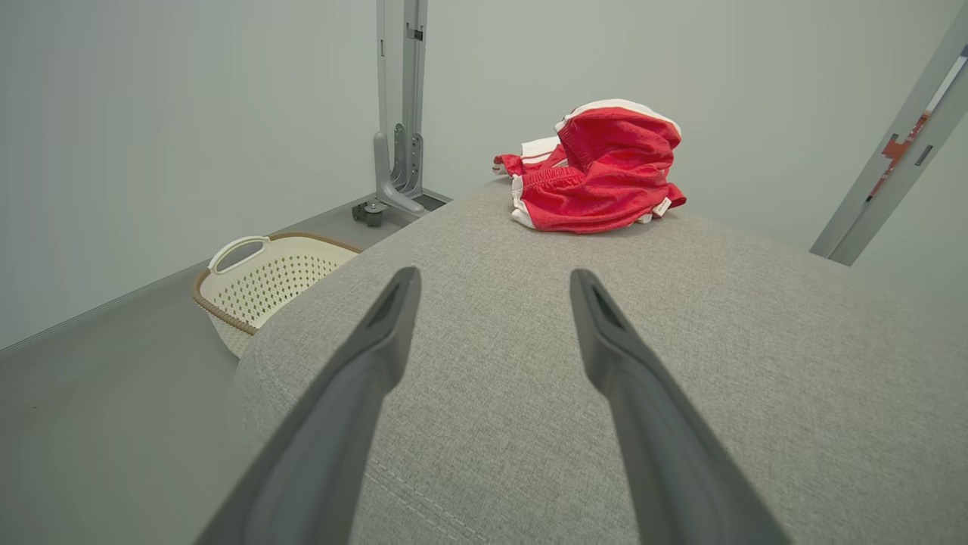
| the garment est. width | 180 millimeters |
